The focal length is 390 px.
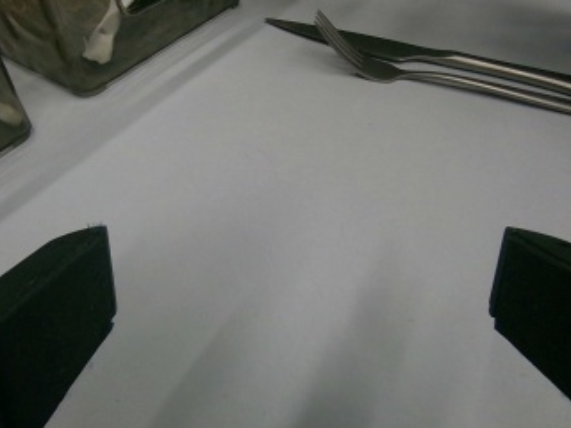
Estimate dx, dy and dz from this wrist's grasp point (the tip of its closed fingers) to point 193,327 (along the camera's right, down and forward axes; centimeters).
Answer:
(-3.7, 3.3, 2.2)

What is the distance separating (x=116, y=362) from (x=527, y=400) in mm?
139

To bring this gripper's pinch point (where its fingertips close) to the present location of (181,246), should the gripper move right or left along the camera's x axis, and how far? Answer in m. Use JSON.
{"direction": "left", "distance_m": 0.046}

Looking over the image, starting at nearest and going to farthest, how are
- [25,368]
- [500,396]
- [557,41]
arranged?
[25,368] < [500,396] < [557,41]

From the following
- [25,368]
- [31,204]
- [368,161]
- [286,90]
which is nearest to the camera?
[25,368]

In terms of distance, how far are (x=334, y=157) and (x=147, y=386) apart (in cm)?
13.2

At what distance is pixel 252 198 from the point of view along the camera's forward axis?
17.4 centimetres

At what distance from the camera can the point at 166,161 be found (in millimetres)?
182

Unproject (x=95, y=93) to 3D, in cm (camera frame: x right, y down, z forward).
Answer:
(-10.2, -6.5, 20.3)

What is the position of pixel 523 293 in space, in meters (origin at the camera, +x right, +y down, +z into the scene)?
(0.047, 0.016, 0.078)

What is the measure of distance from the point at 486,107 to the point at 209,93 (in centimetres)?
16.5

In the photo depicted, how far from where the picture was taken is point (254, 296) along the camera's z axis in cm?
14.6

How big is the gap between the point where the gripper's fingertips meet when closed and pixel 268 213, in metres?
0.06

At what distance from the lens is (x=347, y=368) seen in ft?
0.44

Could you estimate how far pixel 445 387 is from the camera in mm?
134

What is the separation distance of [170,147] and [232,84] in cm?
6.1

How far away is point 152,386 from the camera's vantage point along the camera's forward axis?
0.12 m

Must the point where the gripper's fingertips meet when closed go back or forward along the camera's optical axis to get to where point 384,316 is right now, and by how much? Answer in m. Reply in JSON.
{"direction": "forward", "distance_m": 0.034}

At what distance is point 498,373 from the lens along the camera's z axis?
0.14 meters

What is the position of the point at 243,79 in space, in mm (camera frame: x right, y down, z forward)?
(-25, -80, 228)

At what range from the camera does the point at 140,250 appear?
15.1cm

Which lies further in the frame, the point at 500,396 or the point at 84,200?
the point at 84,200

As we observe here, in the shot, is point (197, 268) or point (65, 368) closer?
point (65, 368)

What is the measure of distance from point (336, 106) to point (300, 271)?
0.11m

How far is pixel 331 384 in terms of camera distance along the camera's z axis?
0.13 metres

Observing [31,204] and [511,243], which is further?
[31,204]

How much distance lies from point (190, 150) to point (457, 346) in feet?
0.47
